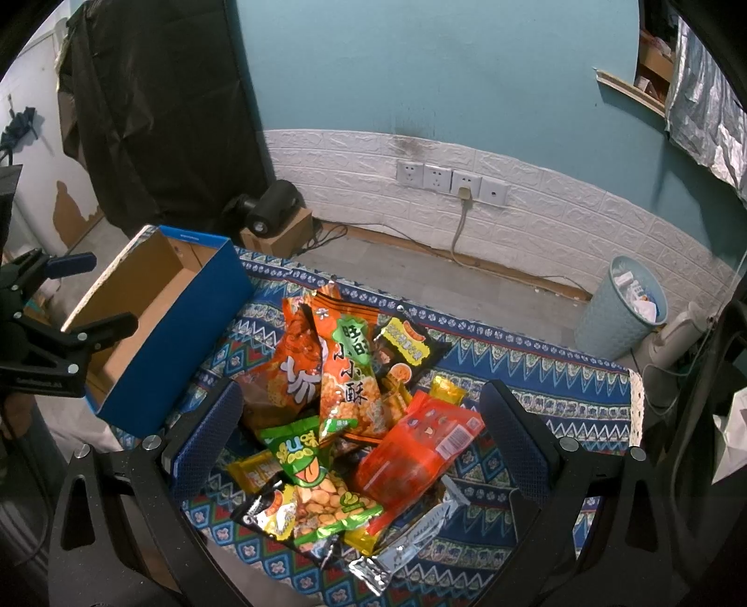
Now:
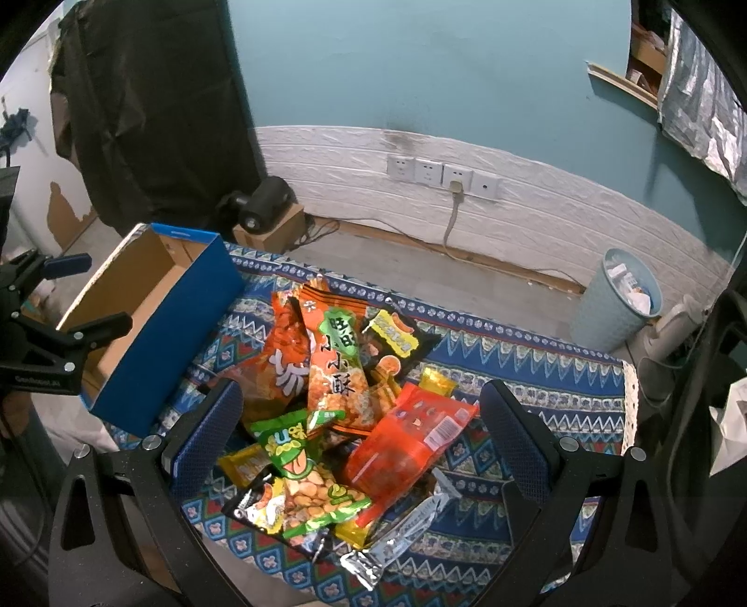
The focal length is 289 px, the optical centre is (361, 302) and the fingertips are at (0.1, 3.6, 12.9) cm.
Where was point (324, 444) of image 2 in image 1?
[335, 452]
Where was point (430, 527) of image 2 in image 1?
[438, 534]
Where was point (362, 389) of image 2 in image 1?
[374, 397]
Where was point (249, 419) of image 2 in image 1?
[258, 425]
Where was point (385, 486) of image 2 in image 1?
[396, 494]
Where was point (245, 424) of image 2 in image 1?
[254, 431]
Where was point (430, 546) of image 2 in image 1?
[438, 552]
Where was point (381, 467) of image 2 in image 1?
[392, 475]
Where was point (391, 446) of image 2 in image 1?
[402, 454]
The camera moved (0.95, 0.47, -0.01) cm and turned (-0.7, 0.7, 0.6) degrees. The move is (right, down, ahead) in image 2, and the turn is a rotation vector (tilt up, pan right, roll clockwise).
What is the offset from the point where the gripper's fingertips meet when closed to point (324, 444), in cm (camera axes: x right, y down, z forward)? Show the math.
Match in image 1: (335, 452)
Lens distortion: too large to triangulate
Depth by eye: about 27.3 cm
Right of the camera: about -3.9 cm
Down from the camera: about 14.8 cm
Offset = (right, down, depth) - fingertips = (-3.9, 14.8, 27.3) - (0.1, 3.6, 12.9) = (-4.0, 11.2, 14.4) cm
Between the fingers? no
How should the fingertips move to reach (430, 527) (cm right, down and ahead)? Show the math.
Match in image 1: (438, 534)
Lens distortion: too large to triangulate
Depth by eye: about 23.9 cm
Right of the camera: about 7.6 cm
Down from the camera: about 24.8 cm
Offset = (right, down, depth) - fingertips = (7.6, 24.8, 23.9) - (0.1, 3.6, 12.9) = (7.5, 21.2, 11.0) cm
Between the fingers? no
